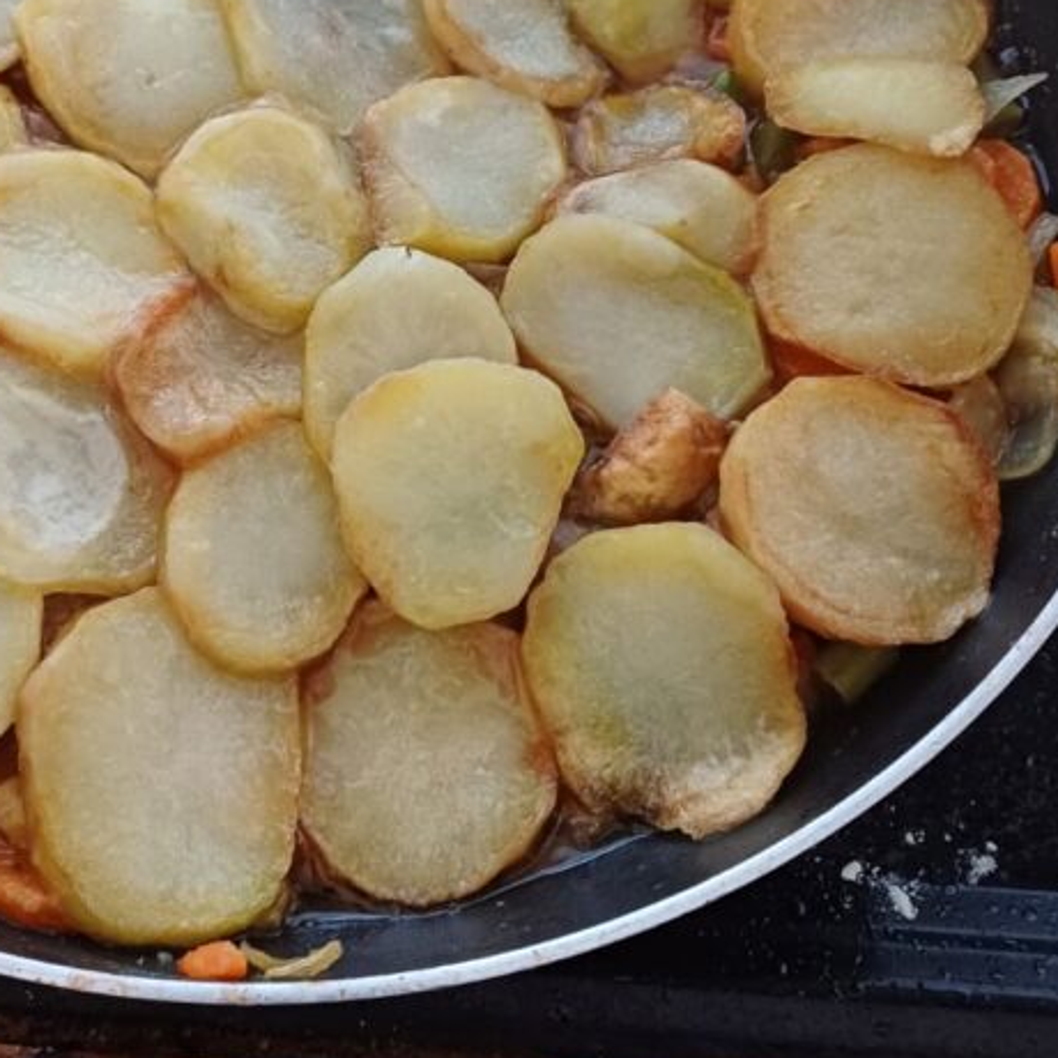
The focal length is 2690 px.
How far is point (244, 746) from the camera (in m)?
0.490
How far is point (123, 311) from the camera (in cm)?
52.1
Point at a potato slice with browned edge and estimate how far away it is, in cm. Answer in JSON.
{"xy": [157, 778], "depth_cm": 48.4}
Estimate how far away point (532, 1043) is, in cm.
50.2
